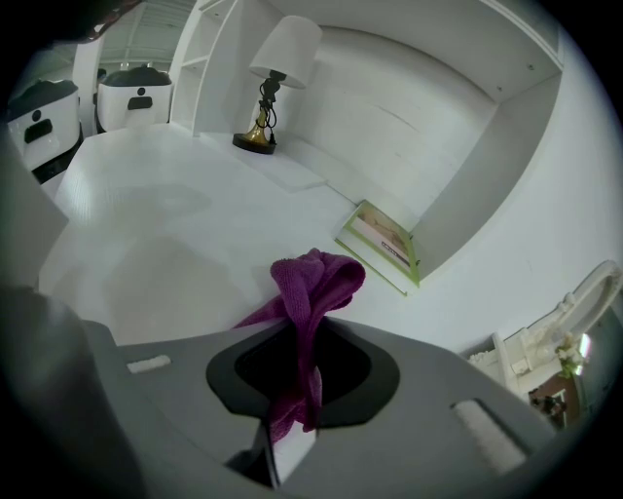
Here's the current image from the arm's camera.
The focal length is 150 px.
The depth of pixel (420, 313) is 205 millimeters.
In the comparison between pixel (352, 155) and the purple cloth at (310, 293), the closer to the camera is the purple cloth at (310, 293).
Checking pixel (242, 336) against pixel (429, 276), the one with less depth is pixel (242, 336).
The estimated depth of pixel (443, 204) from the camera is 273 millimeters.
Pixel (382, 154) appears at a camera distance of 347 millimeters.
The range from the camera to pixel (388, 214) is 390 millimeters.
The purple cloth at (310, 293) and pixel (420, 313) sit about 232 millimeters from each other.
